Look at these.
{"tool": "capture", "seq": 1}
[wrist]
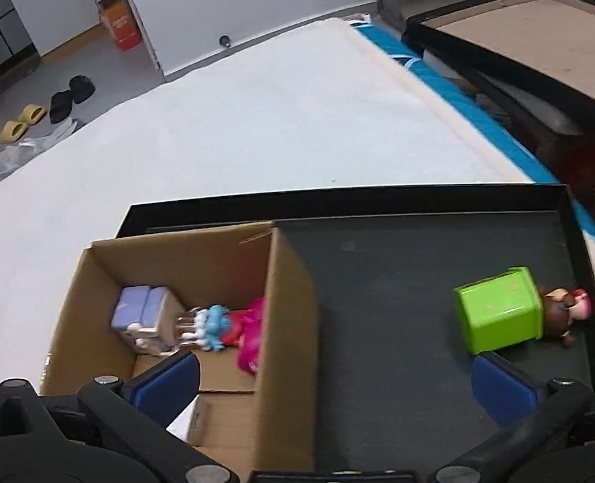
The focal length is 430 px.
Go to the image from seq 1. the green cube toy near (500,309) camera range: 9.4 inches
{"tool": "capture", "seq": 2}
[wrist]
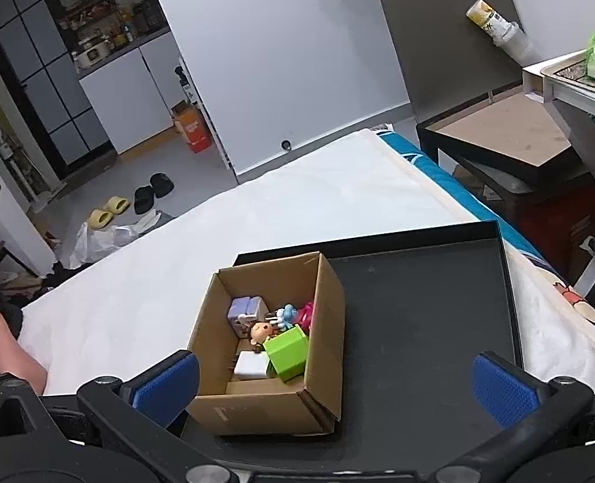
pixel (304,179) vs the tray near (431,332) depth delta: 15.2 inches
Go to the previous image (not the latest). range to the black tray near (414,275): 12.5 inches
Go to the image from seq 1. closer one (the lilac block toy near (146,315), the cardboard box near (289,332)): The cardboard box
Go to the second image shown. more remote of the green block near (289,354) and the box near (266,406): The green block
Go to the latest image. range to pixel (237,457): 17.1 inches
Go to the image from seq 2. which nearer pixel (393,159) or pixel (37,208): Pixel (393,159)
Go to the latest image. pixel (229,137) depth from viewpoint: 70.6 inches
